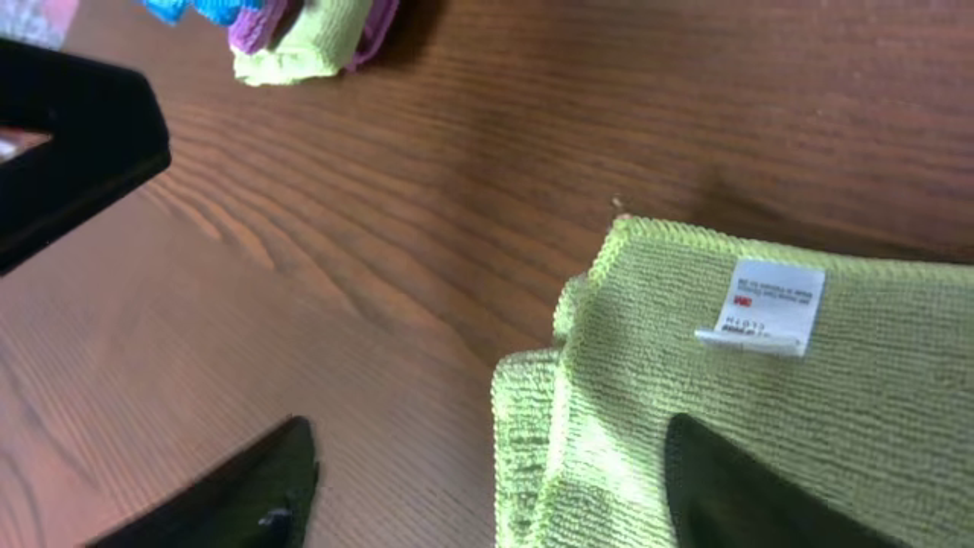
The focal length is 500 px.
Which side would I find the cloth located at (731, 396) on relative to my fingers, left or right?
Right.

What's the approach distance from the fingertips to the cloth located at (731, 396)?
2.0 centimetres.

